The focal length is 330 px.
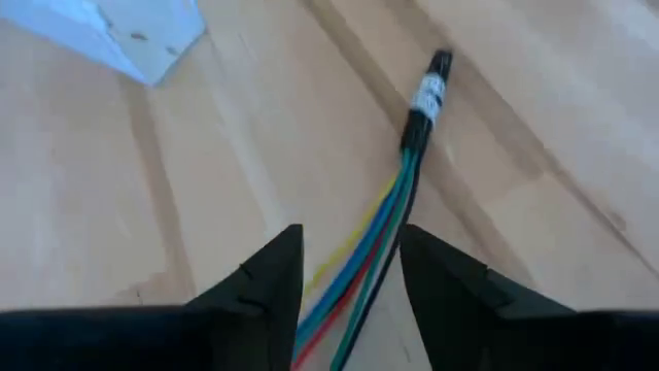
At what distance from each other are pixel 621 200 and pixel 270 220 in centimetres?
15.5

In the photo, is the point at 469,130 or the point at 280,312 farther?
the point at 469,130

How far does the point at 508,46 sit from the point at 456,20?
0.109ft

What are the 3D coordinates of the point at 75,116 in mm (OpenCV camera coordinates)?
(-138, -37, 181)

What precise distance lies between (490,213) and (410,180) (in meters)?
0.037

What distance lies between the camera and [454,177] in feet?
0.504

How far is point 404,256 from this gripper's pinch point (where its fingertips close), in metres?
0.015

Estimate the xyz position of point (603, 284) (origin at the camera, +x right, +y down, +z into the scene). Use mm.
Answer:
(110, 40, 131)

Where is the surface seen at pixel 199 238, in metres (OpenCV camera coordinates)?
(-0.057, 0.024, 0.149)

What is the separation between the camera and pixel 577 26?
7.31 inches

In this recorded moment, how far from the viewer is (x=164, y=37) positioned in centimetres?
18.0

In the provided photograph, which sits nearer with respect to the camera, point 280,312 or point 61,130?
point 280,312

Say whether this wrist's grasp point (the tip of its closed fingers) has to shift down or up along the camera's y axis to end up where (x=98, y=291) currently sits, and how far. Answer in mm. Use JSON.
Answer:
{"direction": "down", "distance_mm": 27}

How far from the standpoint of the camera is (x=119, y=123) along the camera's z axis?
0.583ft

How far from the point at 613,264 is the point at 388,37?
15.3 centimetres

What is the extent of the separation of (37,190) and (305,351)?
15.3 centimetres

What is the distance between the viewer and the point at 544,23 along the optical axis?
188 mm

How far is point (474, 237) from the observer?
0.466 ft

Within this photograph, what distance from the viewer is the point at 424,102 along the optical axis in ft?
0.537

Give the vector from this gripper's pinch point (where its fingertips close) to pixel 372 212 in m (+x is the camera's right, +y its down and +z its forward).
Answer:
(0.009, -0.006, 0.040)

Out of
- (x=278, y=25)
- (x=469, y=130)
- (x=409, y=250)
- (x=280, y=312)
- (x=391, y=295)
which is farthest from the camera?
(x=278, y=25)

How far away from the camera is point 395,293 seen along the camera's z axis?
13.5 centimetres

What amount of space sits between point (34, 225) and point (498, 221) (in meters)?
0.214

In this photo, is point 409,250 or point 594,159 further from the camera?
point 594,159

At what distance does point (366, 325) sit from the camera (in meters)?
0.131

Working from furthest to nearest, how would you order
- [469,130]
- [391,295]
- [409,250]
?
[469,130] > [391,295] > [409,250]

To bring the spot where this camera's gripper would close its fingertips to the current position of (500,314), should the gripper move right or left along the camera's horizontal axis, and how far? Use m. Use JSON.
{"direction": "right", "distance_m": 0.020}
